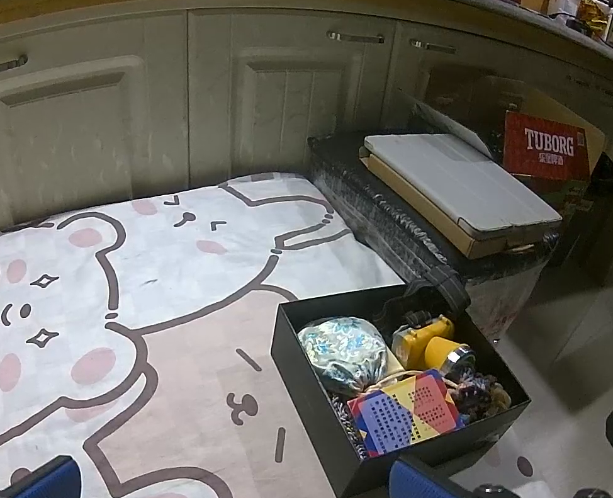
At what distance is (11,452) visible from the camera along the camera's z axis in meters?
0.30

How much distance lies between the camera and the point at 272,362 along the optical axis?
41.4 cm

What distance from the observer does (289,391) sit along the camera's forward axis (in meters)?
0.39

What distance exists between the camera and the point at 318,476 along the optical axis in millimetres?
327

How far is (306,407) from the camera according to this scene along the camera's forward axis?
1.185 feet

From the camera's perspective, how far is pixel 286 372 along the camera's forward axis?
39.3 cm

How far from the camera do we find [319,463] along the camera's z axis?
33.6cm
